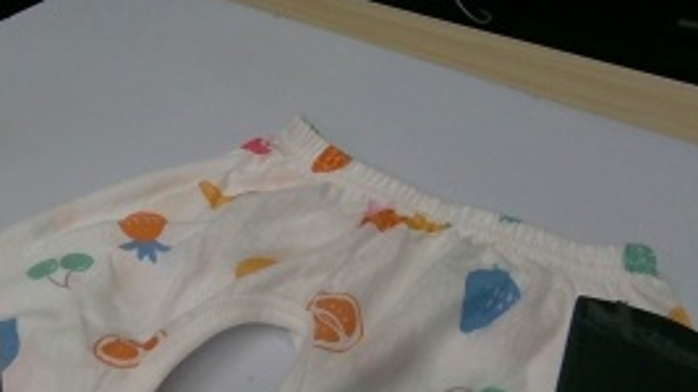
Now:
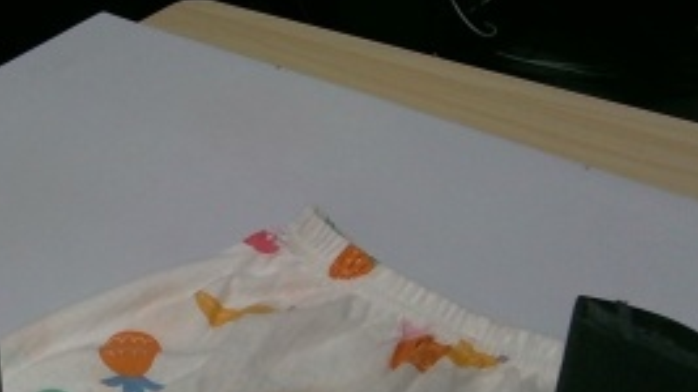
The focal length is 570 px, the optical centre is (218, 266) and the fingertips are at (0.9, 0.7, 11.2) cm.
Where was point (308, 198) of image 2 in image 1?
[297, 111]
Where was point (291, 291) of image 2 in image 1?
[279, 182]
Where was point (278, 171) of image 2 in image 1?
[273, 96]
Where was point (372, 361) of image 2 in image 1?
[343, 228]
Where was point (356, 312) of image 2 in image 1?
[332, 194]
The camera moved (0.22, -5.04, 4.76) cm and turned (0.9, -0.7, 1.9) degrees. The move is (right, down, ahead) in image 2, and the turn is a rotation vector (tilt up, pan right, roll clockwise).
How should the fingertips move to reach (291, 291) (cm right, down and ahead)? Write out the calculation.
In image 1: (279, 182)
Lens distortion: small
Corrected for the turn = (279, 182) rotated by (-0.9, 0.7, -1.9) degrees = (283, 189)
Disparity in y = 189 − 291 = -102 px
Pixels from centre = 189 − 266 = -77 px
Depth = (focal length × move down − pixels from centre × move ahead) / disparity = (570 × (-5.04) − (-77) × 4.76) / (-102) = (-2872.8 − (-366.52)) / (-102) = -2506.28 / (-102) = 24.6 cm
Right of the camera = (x − centre x) × depth / focal length = (291 − 218) × 24.6 / 570 = 3.2 cm
Down from the camera = (y − centre y) × depth / focal length = (291 − 266) × 24.6 / 570 = 1.1 cm
Offset = (right, down, depth) − fingertips = (3.2, 1.1, 24.6) − (0.9, 0.7, 11.2) = (2.3, 0.4, 13.4) cm
Between the fingers? no
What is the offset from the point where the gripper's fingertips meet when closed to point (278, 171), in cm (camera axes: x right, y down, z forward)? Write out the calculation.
In image 1: (273, 96)
Lens distortion: small
Corrected for the turn = (273, 96) rotated by (-0.9, 0.7, -1.9) degrees = (274, 104)
Disparity in y = 104 − 171 = -67 px
Pixels from centre = 104 − 266 = -162 px
Depth = (focal length × move down − pixels from centre × move ahead) / disparity = (570 × (-5.04) − (-162) × 4.76) / (-67) = (-2872.8 − (-771.12)) / (-67) = -2101.68 / (-67) = 31.4 cm
Right of the camera = (x − centre x) × depth / focal length = (278 − 218) × 31.4 / 570 = 3.3 cm
Down from the camera = (y − centre y) × depth / focal length = (171 − 266) × 31.4 / 570 = -5.2 cm
Offset = (right, down, depth) − fingertips = (3.3, -5.2, 31.4) − (0.9, 0.7, 11.2) = (2.4, -5.9, 20.2) cm
Between the fingers? no
